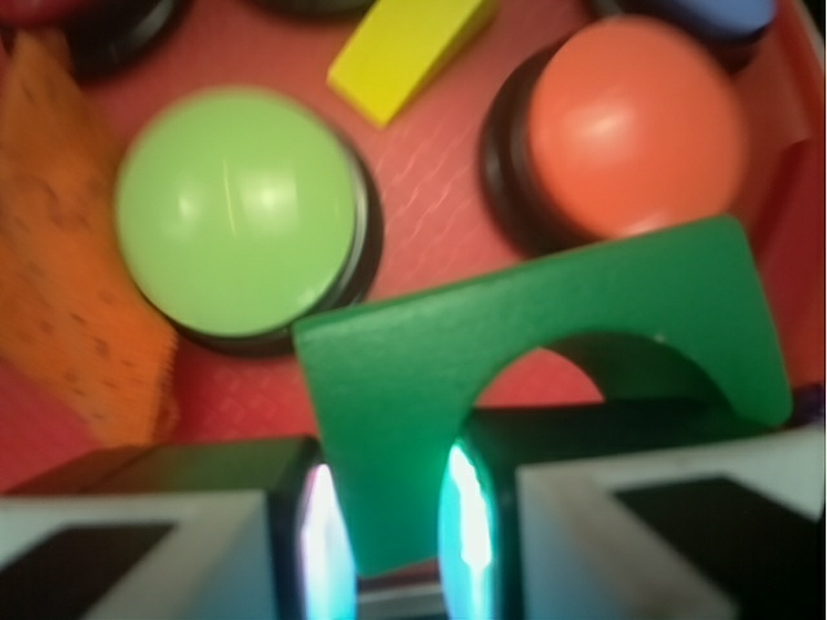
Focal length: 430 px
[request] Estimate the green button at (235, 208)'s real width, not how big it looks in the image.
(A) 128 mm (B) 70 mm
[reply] (B) 70 mm
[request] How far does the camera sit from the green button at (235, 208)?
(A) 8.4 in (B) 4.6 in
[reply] (B) 4.6 in
